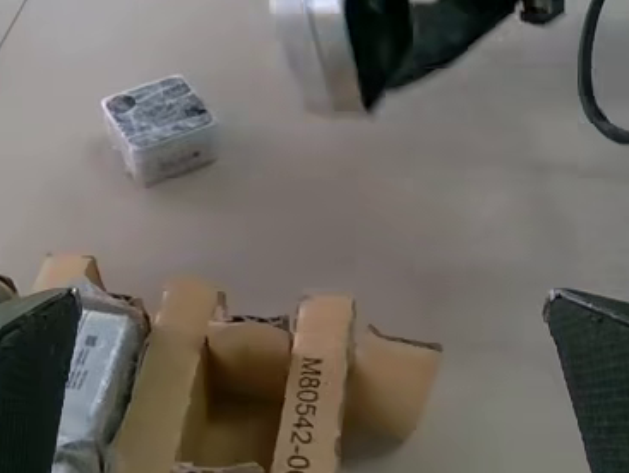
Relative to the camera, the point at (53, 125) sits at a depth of 31 centimeters.
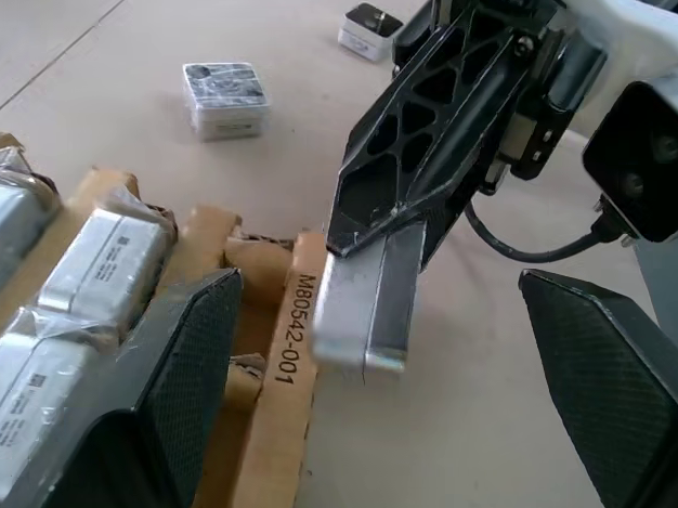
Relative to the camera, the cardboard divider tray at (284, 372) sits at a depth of 14 centimeters.
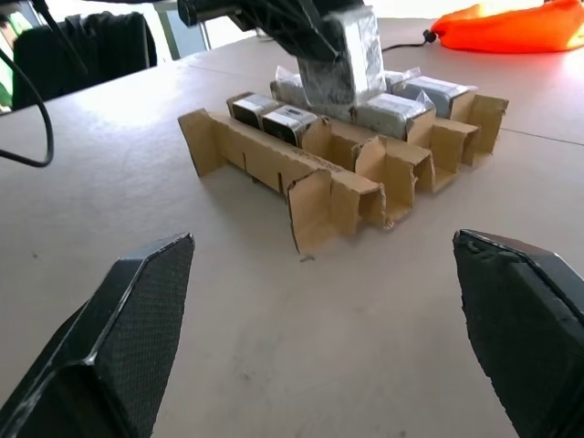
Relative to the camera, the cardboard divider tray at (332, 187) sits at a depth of 20 centimeters.
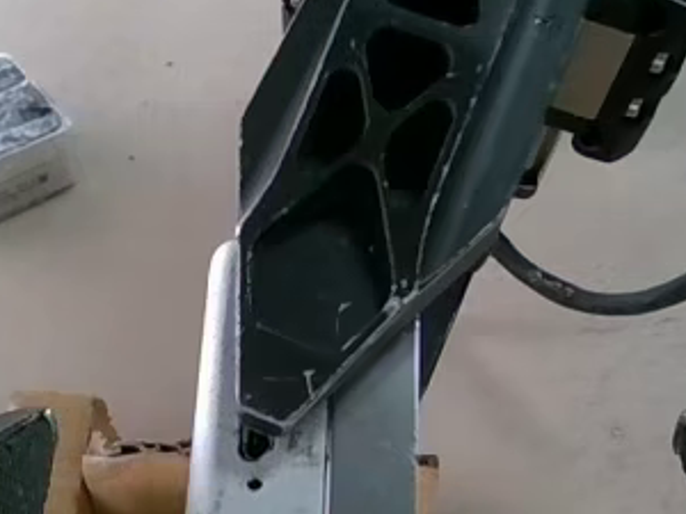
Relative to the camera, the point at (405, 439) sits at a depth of 9 centimeters.
